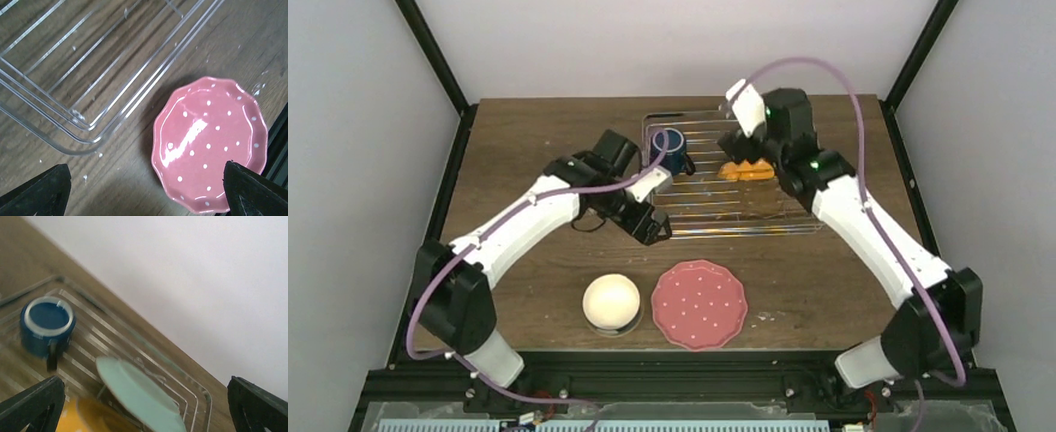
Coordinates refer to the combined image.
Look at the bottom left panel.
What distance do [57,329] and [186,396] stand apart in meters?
0.36

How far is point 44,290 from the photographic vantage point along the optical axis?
1.425ft

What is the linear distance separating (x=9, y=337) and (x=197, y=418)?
470 millimetres

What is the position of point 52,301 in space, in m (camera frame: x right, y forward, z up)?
(-0.157, 0.301, 0.038)

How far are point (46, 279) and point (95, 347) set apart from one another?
22.4cm

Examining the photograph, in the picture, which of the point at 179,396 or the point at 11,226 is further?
the point at 11,226

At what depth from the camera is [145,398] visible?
0.24 metres

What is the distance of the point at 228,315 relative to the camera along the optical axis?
42.6 cm

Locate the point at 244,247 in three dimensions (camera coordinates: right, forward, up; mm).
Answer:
(192, 331, 146)

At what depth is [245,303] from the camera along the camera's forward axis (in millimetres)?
391

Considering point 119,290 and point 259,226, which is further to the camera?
point 119,290

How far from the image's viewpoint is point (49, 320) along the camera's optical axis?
0.28 metres

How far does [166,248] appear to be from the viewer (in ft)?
1.31

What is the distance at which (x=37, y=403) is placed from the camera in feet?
0.23

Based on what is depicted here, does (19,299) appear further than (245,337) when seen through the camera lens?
No

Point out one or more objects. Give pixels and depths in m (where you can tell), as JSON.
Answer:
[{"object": "mint-green plate", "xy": [139, 393], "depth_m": 0.238}, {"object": "wires", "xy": [185, 376]}]

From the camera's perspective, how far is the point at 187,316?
480 millimetres

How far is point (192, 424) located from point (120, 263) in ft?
1.50
